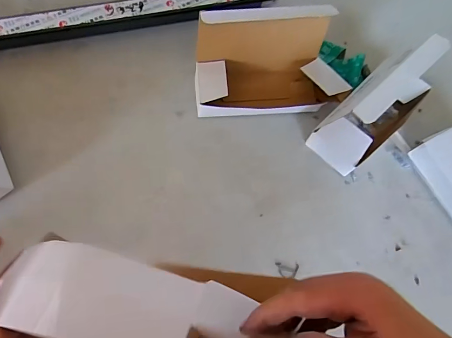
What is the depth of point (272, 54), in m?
0.524
